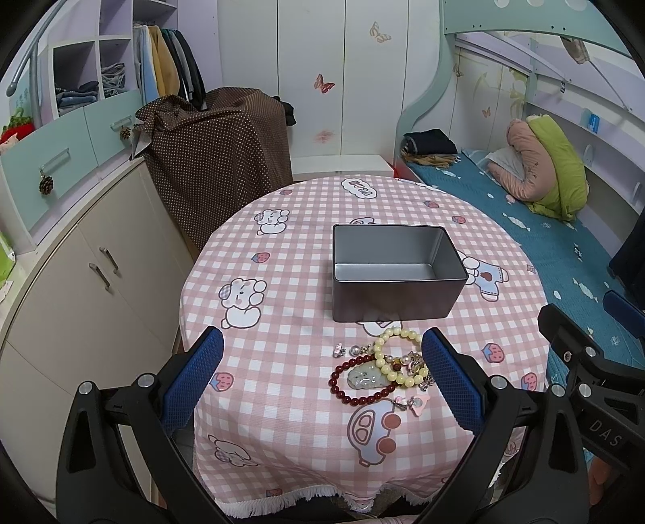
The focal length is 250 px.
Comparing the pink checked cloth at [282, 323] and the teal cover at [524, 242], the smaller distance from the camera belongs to the pink checked cloth.
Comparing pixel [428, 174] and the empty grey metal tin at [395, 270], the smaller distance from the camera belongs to the empty grey metal tin at [395, 270].
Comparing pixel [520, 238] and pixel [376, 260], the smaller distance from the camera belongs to pixel [376, 260].
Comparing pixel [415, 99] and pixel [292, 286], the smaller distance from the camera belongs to pixel [292, 286].
